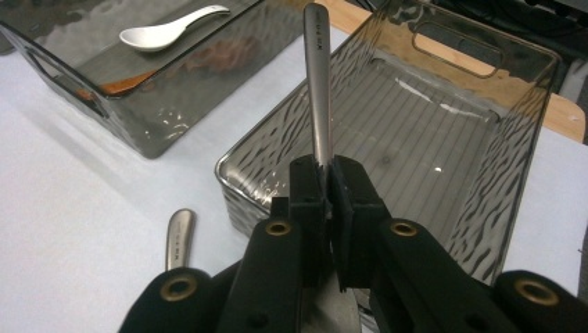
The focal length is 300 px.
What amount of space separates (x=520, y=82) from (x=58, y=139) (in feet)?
1.386

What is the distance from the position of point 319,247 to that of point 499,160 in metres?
0.230

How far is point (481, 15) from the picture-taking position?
1.564 meters

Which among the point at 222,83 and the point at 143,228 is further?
the point at 222,83

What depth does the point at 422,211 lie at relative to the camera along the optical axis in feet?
0.817

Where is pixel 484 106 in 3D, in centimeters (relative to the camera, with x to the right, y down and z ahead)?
(20.2, -6.3, 31.7)

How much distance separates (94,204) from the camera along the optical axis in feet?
0.767

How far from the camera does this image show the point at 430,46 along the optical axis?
34.7 cm

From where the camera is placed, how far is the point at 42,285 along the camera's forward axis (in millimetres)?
202

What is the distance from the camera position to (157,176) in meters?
0.250

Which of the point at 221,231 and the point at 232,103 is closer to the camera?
the point at 221,231

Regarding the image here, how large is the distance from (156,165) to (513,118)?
1.045ft

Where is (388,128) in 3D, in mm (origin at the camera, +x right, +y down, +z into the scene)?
(93, -37, 294)

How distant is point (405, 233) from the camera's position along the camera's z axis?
0.068 m

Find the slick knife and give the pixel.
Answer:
[318, 83]

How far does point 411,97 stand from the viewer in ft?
1.046

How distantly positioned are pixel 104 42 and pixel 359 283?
1.188ft

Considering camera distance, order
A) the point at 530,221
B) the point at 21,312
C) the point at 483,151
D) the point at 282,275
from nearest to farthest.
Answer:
the point at 282,275 < the point at 21,312 < the point at 530,221 < the point at 483,151
